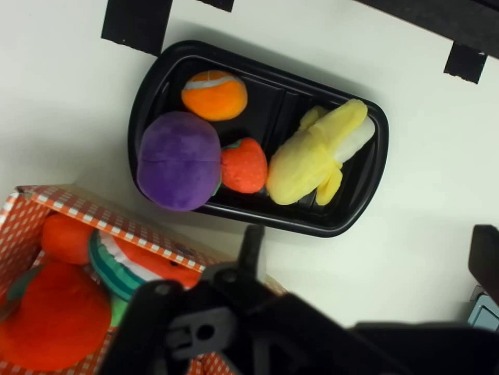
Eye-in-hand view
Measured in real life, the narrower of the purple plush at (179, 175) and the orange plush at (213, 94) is the orange plush.
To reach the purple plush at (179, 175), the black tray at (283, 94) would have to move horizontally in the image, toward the left.
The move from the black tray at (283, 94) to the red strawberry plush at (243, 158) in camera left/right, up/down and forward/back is 35 millimetres to the left, 68 millimetres down and 37 millimetres back.
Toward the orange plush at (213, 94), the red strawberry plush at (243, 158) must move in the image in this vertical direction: up.
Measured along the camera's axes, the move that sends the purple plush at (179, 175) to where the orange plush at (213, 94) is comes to 24 millimetres to the right, 69 millimetres up and 18 millimetres forward.
